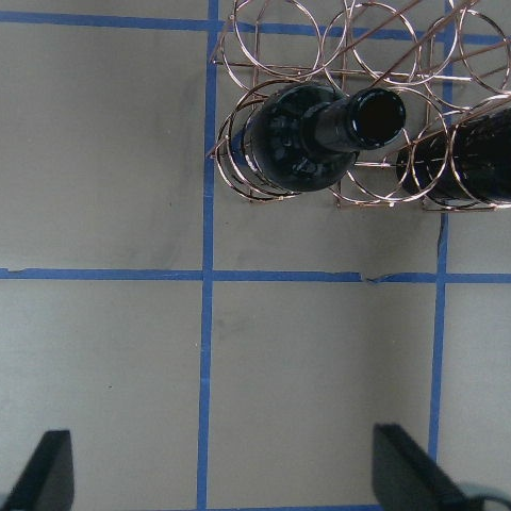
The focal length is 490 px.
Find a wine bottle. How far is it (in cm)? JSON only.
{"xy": [306, 135], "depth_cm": 28.6}
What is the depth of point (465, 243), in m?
0.496
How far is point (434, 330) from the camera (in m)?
0.498
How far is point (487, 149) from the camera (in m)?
0.348
